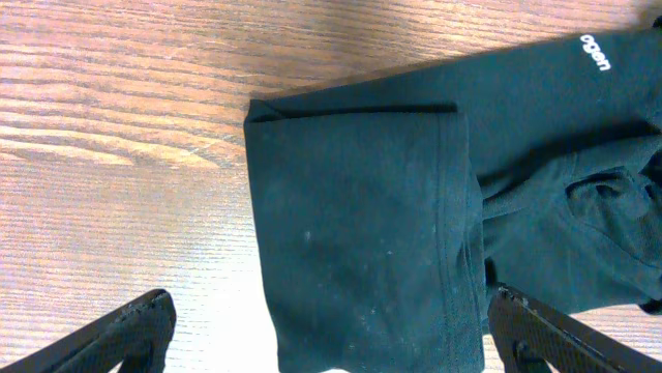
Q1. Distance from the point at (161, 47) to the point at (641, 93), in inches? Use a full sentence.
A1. Taking depth into account, the point at (641, 93) and the point at (161, 47) are 14.8 in apart.

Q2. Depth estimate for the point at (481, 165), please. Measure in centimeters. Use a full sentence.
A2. Along the camera's viewing axis, the point at (481, 165) is 26.1 cm out.

